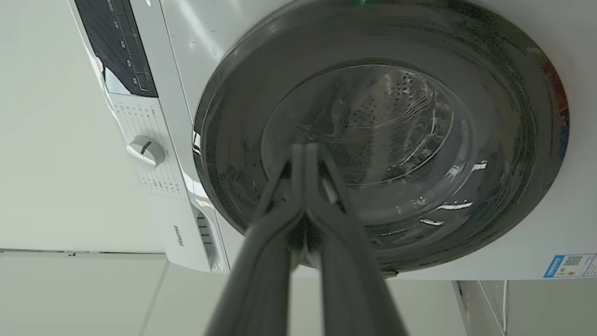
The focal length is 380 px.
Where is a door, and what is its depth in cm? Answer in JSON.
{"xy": [380, 130], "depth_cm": 57.8}
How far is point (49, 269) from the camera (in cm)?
160.3
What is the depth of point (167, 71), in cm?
49.4
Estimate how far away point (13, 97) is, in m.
1.23
